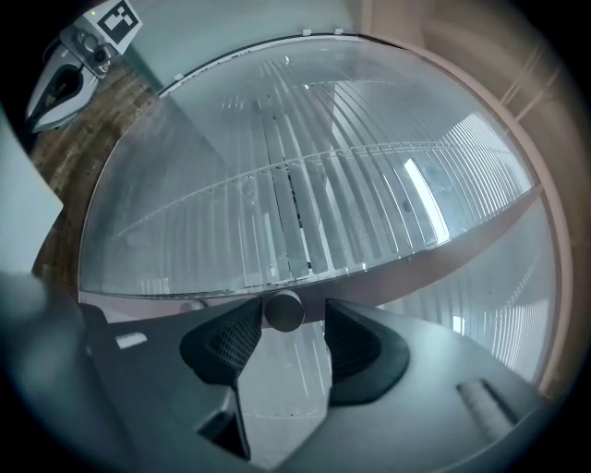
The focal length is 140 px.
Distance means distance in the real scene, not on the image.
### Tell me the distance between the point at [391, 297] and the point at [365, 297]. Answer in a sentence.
The segment joining the point at [391, 297] and the point at [365, 297] has a length of 2.4cm.

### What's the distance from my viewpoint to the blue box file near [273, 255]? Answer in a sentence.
No blue box file in view, so I can't say.

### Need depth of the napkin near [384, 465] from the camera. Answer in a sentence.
I can't see the napkin here.

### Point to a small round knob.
[283, 311]

